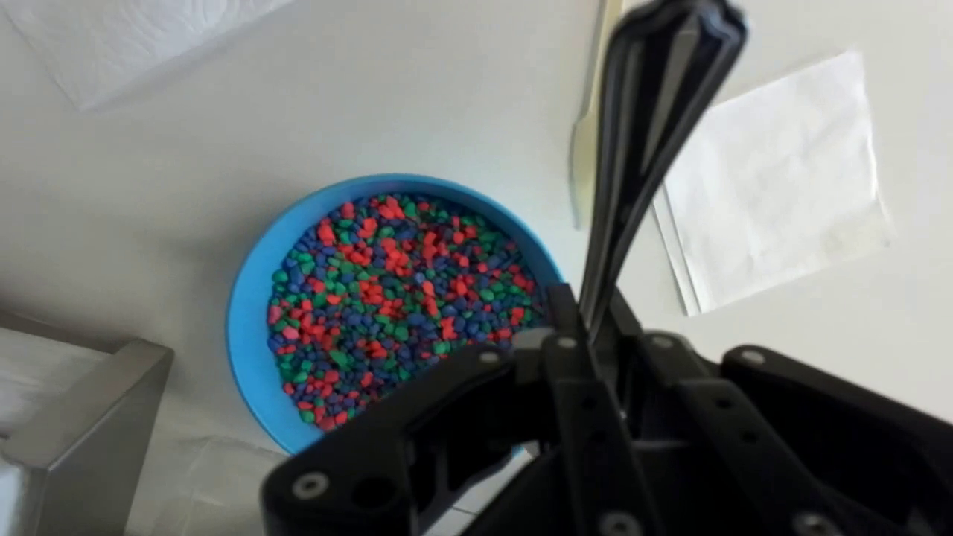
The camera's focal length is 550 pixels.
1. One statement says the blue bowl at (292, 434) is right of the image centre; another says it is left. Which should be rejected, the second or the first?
the first
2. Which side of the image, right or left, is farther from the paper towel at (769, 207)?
left
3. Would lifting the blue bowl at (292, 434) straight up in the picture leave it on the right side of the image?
no
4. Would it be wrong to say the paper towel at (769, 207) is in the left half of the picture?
yes
